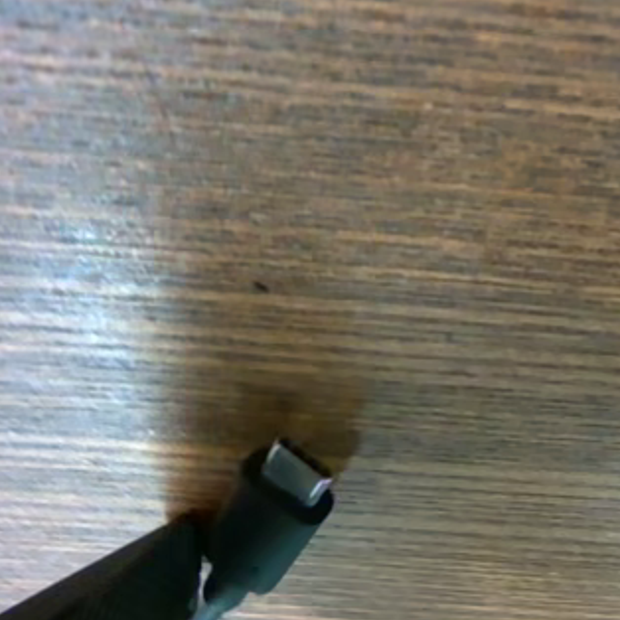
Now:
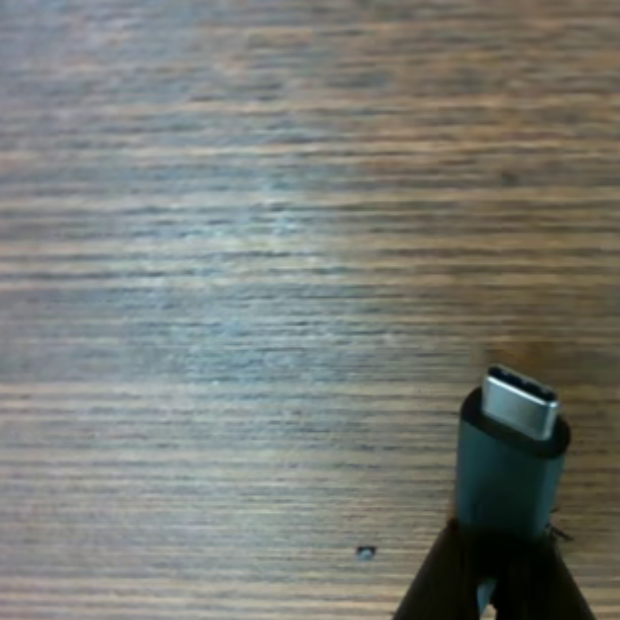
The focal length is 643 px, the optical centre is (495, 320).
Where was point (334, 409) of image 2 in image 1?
[128, 463]
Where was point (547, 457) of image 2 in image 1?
[307, 522]
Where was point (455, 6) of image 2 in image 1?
[196, 153]
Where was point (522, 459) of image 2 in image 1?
[286, 521]
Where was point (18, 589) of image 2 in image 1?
out of view
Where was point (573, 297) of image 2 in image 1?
[330, 384]
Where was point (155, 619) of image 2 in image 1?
out of view
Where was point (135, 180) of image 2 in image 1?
out of view
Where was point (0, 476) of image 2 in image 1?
out of view
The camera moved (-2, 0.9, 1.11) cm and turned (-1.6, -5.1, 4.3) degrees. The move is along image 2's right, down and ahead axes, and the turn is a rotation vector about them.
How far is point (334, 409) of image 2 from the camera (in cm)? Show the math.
Match in image 1: (128, 463)
Lens distortion: small
With the camera's turn undone = (128, 463) rotated by (1.6, 5.1, -4.3) degrees = (213, 462)
Disparity in x = 213 - 334 = -121 px
Pixels from centre = 213 - 495 = -282 px
Depth = (focal length × move right - pixels from centre × move ahead) / disparity = (643 × (-2) - (-282) × 1.11) / (-121) = (-1286 - (-313.02)) / (-121) = -972.98 / (-121) = 8.0 cm
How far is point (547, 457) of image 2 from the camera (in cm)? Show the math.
Match in image 1: (307, 522)
Lens distortion: small
With the camera's turn undone = (307, 522) rotated by (1.6, 5.1, -4.3) degrees = (383, 510)
Disparity in x = 383 - 547 = -164 px
Pixels from centre = 383 - 495 = -112 px
Depth = (focal length × move right - pixels from centre × move ahead) / disparity = (643 × (-2) - (-112) × 1.11) / (-164) = (-1286 - (-124.32)) / (-164) = -1161.68 / (-164) = 7.1 cm
